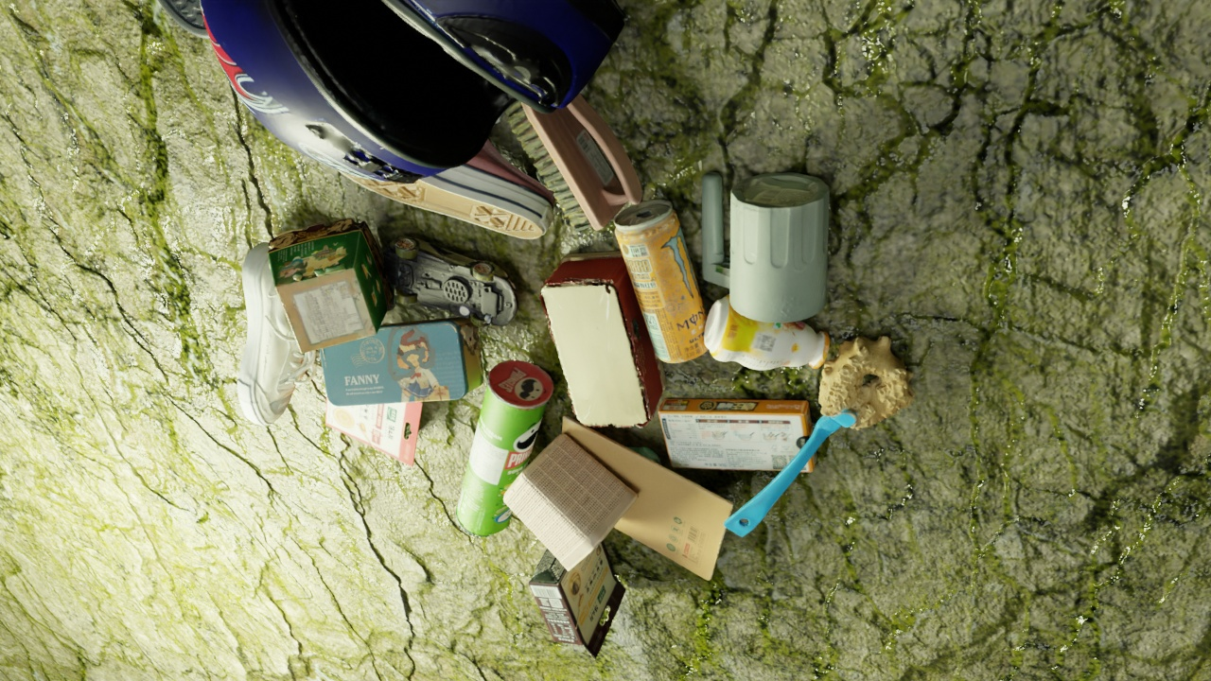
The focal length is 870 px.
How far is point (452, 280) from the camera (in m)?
0.880
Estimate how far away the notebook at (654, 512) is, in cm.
96.6
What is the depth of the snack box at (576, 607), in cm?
104.5
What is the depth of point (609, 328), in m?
0.814
